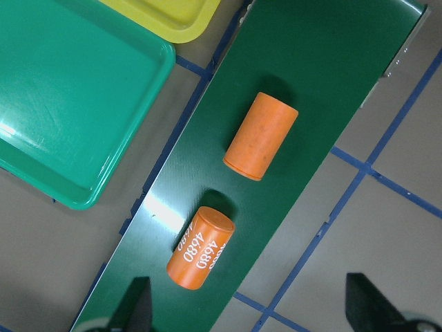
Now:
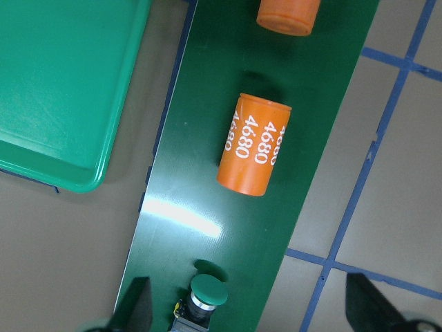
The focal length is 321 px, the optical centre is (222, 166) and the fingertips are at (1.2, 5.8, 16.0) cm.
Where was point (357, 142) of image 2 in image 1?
[312, 219]
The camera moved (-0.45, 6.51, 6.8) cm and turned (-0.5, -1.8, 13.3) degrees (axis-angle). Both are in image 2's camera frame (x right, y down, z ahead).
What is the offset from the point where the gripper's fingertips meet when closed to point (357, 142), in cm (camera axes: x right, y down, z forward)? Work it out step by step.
Same point in image 1: (312, 219)
Lens distortion: small
Corrected for the turn = (312, 219) rotated by (0.5, 1.8, -13.3) degrees = (332, 193)
Disparity in y = 193 - 142 = 51 px
Pixels from centre = 193 - 166 = 27 px
Depth = (focal length · move down - pixels from centre · move ahead) / disparity = (321 · 6.51 - 27 · 6.8) / 51 = (2089.71 - 183.6) / 51 = 1906.11 / 51 = 37.4 cm
Right of the camera = (x - centre x) · depth / focal length = (357 - 222) · 37.4 / 321 = 15.7 cm
Down from the camera = (y - centre y) · depth / focal length = (142 - 166) · 37.4 / 321 = -2.8 cm
Offset = (right, down, depth) - fingertips = (15.7, -2.8, 37.4) - (1.2, 5.8, 16.0) = (14.5, -8.6, 21.4) cm
Between the fingers? no
